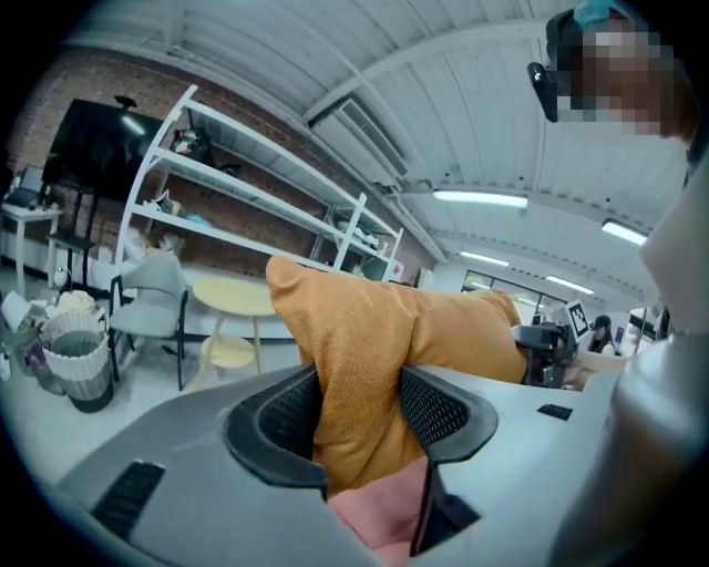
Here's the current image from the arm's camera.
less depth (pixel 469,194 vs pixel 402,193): Pixel 469,194.
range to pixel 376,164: 2.0 metres.
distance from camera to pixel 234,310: 0.7 metres.
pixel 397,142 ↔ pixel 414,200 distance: 1.5 metres.
